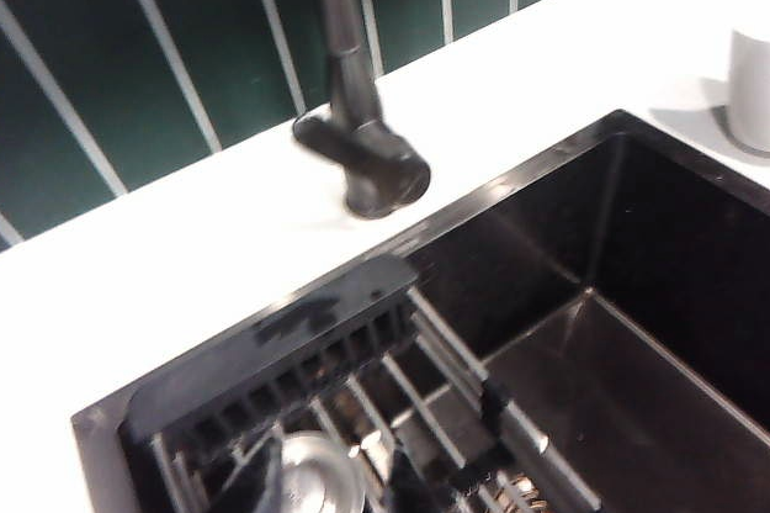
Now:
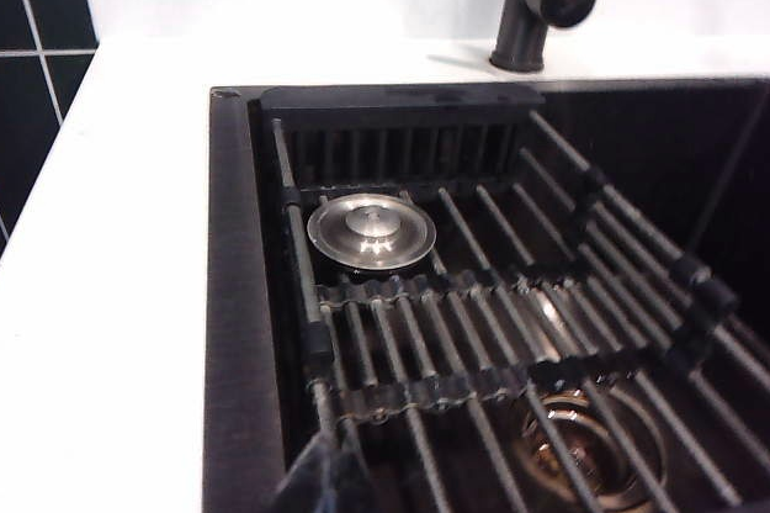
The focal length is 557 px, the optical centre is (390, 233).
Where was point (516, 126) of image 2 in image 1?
[399, 305]
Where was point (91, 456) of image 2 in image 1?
out of view
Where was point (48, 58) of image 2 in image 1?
out of view
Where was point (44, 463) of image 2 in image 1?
out of view
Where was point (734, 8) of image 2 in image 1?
[565, 16]
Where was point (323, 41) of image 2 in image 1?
[163, 248]
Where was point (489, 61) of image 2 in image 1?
[345, 203]
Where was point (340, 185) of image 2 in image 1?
[248, 431]
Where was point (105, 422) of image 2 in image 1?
out of view
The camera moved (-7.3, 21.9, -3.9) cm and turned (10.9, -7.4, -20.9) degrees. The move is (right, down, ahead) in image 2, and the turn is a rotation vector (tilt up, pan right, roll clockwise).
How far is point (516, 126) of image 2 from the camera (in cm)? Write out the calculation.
Match in image 1: (399, 305)
Lens distortion: small
Without the rotation = (399, 305) rotated by (-10.9, 7.4, 20.9) degrees = (424, 427)
Parallax in y = 427 − 126 = 301 px
Pixels from centre = 427 − 233 = 194 px
Depth = (focal length × move down − pixels from centre × move ahead) ÷ parallax = (557 × 21.9 − 194 × (-3.9)) ÷ 301 = (12198.3 − (-756.6)) ÷ 301 = 12954.9 ÷ 301 = 43.0 cm
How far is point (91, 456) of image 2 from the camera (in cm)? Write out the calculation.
Match in image 1: out of view, so can't triangulate
Depth by eye ≈ 17.4 cm
